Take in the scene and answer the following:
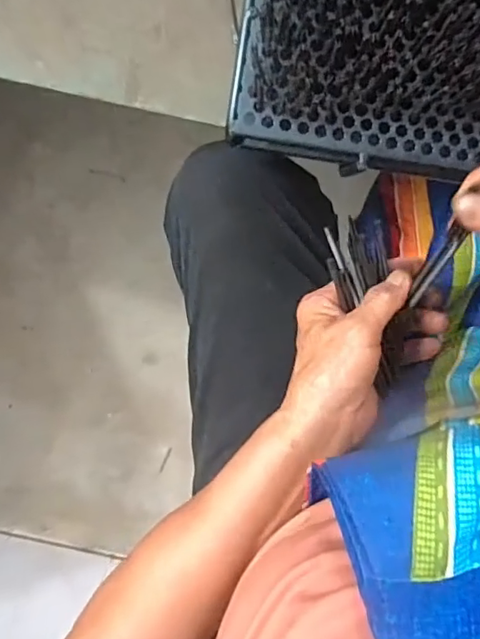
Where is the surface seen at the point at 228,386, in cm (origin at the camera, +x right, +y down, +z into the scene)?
(-0.8, 5.2, 42.8)

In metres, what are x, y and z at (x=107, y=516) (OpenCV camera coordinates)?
(-0.248, 0.370, 1.064)

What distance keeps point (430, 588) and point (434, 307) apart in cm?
18.1

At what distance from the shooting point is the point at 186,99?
1.340 ft

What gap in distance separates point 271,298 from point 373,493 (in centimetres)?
18.6

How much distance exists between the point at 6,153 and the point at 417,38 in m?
0.798

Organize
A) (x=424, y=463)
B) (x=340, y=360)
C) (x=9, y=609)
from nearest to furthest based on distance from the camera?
(x=424, y=463), (x=340, y=360), (x=9, y=609)

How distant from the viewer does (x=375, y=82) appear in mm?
323

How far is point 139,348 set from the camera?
3.375 feet

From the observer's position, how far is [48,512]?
1088 mm

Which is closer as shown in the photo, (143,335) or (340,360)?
(340,360)

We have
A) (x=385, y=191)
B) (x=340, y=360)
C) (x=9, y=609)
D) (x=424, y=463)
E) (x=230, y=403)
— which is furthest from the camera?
(x=9, y=609)

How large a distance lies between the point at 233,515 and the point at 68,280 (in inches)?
29.83

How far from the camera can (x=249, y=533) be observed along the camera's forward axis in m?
0.331

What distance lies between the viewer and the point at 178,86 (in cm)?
40.7

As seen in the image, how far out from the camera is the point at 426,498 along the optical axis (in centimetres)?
25.7

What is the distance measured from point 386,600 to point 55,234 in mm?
882

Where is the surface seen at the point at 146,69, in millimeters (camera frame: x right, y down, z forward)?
(-74, -199, 404)

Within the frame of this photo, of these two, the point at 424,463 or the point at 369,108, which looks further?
the point at 369,108

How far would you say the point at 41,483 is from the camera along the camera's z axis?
1.076 meters

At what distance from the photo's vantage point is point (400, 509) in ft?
0.843

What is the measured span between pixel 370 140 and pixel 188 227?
166 mm

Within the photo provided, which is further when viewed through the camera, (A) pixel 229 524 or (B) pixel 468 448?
(A) pixel 229 524
